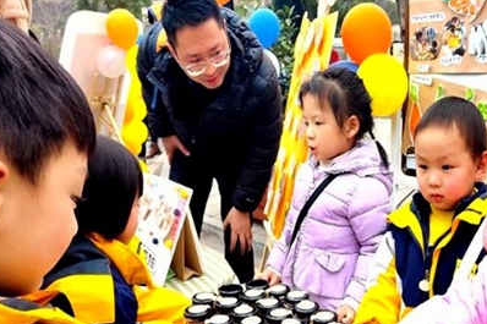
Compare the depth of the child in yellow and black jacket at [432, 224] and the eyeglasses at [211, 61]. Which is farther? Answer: the eyeglasses
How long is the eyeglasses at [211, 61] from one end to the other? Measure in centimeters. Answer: ~11.6 cm
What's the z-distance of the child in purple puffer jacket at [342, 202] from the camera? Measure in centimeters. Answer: ~186.4 cm
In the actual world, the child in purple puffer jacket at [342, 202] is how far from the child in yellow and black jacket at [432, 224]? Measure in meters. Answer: ~0.283 m
